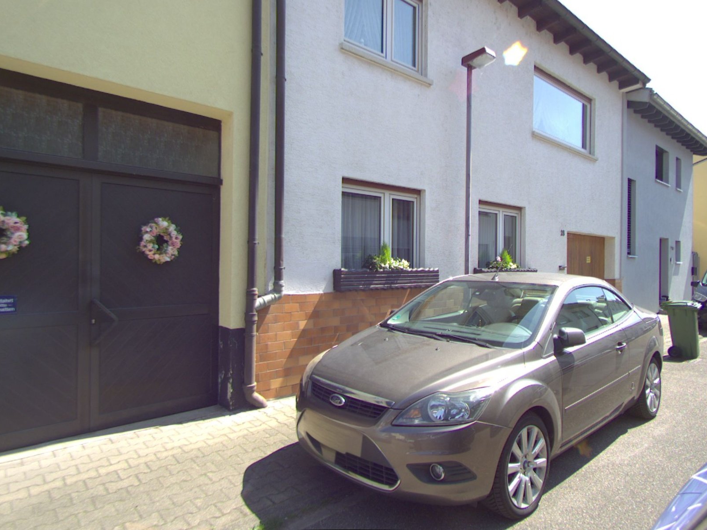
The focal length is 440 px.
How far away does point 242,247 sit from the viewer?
4.61 metres

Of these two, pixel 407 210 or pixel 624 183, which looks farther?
pixel 624 183

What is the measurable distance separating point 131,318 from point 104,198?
3.59 ft

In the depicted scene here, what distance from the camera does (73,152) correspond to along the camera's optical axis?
379 centimetres

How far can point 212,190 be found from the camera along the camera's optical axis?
4.64 m

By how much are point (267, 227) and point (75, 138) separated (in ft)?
6.23

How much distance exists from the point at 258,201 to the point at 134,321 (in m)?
1.62

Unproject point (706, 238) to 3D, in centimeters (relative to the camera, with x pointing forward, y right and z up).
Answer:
(1845, 1485, 107)

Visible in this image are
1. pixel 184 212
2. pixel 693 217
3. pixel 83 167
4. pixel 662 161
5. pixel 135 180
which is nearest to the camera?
pixel 83 167

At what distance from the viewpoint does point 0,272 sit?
3500 millimetres

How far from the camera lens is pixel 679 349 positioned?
7.63 m

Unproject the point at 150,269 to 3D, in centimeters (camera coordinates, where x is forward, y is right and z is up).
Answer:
(425, -196, -4)

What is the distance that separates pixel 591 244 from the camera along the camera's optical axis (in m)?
10.9

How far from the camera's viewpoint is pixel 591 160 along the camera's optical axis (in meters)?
10.2

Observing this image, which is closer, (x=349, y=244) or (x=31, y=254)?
(x=31, y=254)

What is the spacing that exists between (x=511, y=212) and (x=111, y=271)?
681 cm

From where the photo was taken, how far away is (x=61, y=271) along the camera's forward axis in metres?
3.76

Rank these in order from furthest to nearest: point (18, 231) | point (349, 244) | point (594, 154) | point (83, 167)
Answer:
point (594, 154) > point (349, 244) > point (83, 167) > point (18, 231)

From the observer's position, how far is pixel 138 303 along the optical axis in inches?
164

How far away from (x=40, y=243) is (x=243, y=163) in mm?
1932

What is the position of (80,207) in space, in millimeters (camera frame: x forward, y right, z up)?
(3838, -2393, 488)

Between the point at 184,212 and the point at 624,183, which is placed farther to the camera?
the point at 624,183

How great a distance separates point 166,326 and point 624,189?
11.8 m
